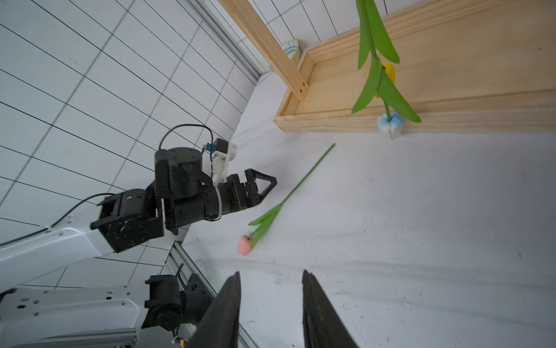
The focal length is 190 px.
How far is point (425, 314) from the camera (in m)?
0.239
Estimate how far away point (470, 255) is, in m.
0.235
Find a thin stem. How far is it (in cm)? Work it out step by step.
Location: (333, 145)
Edge pixels: (280, 205), (335, 143)
Size in the image = sqrt((335 - 280)**2 + (205 - 143)**2) = 83 px
Actual size ~ 18.1 cm
Depth = focal length * actual size / size in the image = 190 * 18.1 / 83 = 41.4 cm
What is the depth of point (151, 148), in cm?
64.5
